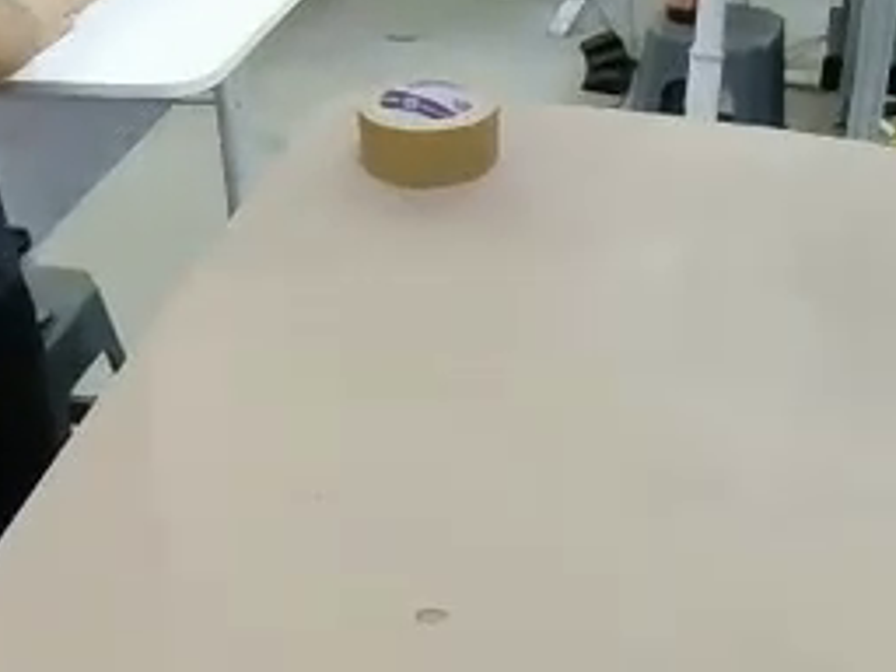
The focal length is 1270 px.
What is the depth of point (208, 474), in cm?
69.8
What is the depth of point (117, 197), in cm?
283.1
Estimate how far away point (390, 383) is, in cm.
75.8
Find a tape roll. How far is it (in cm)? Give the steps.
Location: (425, 131)
Edge pixels: (362, 134), (498, 134)
Span in the image = 498 − 362 = 136 px
Physical span ≈ 10.3 cm
Distance = focal length × physical span / span in the image = 1270 × 10.3 / 136 = 96.2 cm
